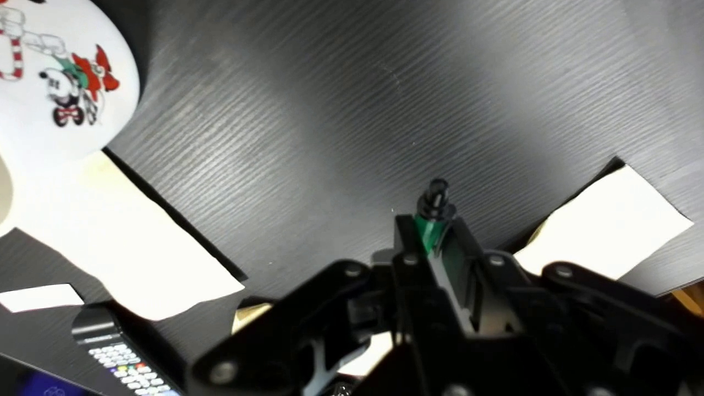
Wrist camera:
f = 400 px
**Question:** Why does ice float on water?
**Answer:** Ice floats because it is less dense than liquid water.

**Question:** What's the z-distance of the pen near (429, 231) from the camera?
**Answer:** Around 15.4 cm.

**Question:** If I'm looking through this camera, how far away is the surface at (545, 26)?
**Answer:** Around 23.2 cm.

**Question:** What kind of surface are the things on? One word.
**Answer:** Table

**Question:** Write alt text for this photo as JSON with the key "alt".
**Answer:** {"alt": "A black gripper holding a slim green and black object over a dark, grained surface with pale pieces of paper around it"}

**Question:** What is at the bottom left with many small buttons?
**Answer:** It is a black remote control with light-coloured buttons.

**Question:** Work out how far the surface at (555, 131) is from the camera's viewpoint.
**Answer:** Around 27.4 cm.

